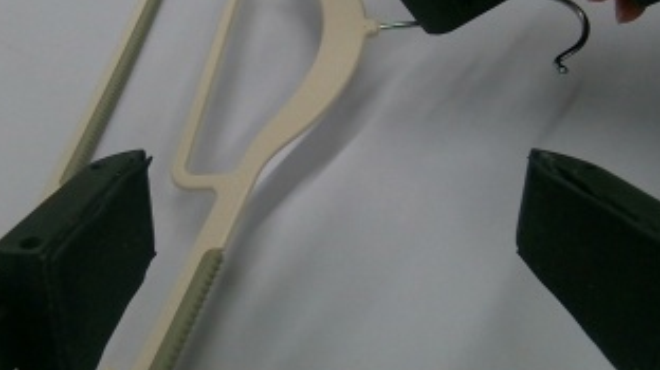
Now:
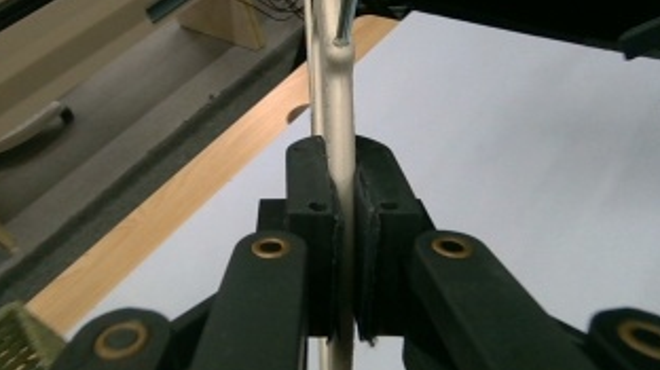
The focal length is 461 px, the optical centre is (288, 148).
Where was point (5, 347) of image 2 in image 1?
out of view
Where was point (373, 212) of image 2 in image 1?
on the gripper
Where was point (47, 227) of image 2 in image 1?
out of view
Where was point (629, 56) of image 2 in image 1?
moved
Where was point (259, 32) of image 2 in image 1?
out of view
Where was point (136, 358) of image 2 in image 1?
on the gripper
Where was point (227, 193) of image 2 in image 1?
out of view
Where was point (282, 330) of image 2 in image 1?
on the gripper
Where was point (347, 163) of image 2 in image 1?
moved
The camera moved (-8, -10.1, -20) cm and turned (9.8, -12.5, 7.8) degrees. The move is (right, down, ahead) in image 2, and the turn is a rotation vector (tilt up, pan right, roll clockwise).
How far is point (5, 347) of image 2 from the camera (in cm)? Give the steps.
Match in image 1: out of view, so can't triangulate
Depth ≈ 35.4 cm
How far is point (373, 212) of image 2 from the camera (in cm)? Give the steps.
Match in image 1: it moves with the camera, so can't triangulate
Depth ≈ 8.0 cm
